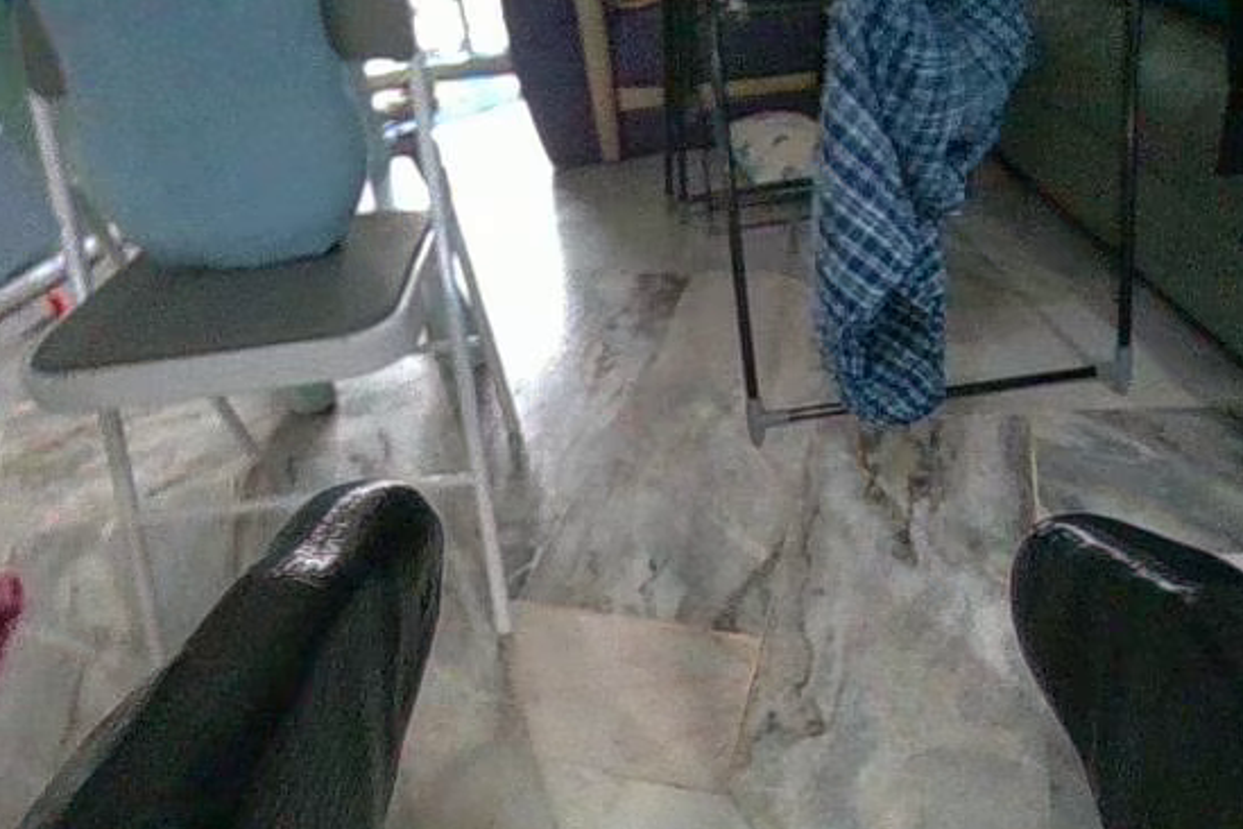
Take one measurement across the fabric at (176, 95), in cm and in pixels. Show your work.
Actual size ≈ 25.6 cm
Edge pixels: (70, 126), (331, 51)
Size in pixels = √((331 − 70)² + (126 − 51)²) = 272 px
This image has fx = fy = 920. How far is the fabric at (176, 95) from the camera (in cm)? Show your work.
Depth = focal length × actual size / size in pixels = 920 × 25.6 / 272 = 86.6 cm
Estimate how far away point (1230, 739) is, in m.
0.068
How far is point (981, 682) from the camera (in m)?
0.939
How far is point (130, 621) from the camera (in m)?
1.032
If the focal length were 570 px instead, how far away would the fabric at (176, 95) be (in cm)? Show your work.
Depth = focal length × actual size / size in pixels = 570 × 25.6 / 272 = 53.6 cm
